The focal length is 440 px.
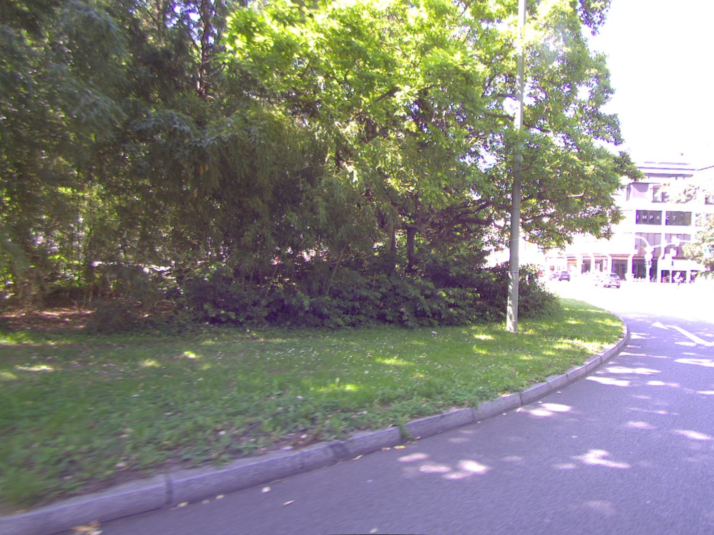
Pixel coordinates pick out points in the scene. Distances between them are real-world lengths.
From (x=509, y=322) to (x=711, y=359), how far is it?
358cm

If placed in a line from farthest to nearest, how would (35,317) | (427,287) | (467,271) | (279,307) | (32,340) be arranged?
1. (467,271)
2. (427,287)
3. (279,307)
4. (35,317)
5. (32,340)

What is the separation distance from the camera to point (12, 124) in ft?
22.5

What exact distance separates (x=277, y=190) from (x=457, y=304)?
492 centimetres

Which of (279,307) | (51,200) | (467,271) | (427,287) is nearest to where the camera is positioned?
(51,200)

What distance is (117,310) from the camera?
7.18 meters

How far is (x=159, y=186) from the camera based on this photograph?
26.0 feet

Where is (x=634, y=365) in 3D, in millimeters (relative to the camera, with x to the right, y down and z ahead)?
(4527, 1531, 6923)

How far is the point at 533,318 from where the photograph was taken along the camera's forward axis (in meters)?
11.0

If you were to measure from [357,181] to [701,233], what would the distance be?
4009cm

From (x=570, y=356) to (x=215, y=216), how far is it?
6691mm

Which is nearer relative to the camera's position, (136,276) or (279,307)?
(136,276)

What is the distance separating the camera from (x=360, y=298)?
10.1m

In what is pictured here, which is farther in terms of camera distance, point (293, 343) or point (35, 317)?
point (35, 317)

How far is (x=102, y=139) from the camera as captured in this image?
804cm

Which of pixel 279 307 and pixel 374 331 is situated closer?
pixel 374 331

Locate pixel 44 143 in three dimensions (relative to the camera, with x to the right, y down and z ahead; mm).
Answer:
(-4697, -1788, 6886)

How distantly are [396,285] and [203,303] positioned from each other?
5025 mm

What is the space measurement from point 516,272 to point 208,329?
7.67m

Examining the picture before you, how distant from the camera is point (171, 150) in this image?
791cm

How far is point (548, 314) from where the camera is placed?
474 inches

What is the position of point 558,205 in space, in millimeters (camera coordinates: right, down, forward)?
(5090, -1504, 10834)

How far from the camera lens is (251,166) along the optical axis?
8681mm
